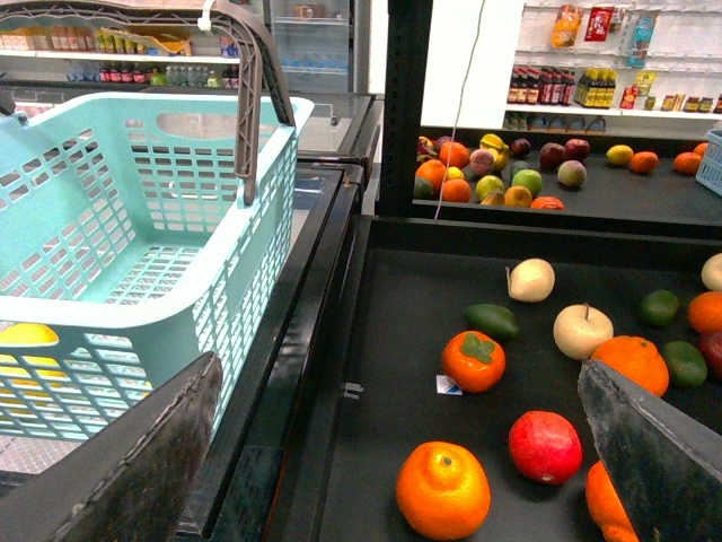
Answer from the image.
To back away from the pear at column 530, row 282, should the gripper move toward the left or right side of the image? Left
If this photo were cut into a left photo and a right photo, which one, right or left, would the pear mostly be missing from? Left
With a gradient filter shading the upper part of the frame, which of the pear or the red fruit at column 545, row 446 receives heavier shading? The pear
